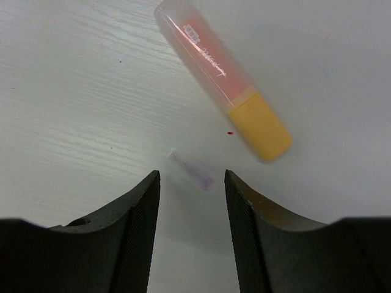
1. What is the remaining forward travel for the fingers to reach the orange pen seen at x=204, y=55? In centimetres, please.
5.2 centimetres
